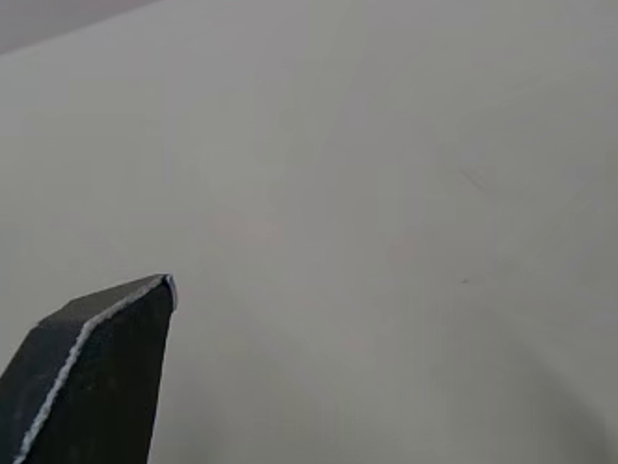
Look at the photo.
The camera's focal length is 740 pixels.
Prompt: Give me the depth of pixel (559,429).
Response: Roughly 14.0 cm.

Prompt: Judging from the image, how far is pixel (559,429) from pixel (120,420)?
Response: I'd say 9.3 cm.

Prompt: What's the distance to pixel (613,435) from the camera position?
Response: About 13.6 cm from the camera.

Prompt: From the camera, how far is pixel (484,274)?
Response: Roughly 17.2 cm.

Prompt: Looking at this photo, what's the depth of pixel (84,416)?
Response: Pixel (84,416) sits about 7.1 cm away.

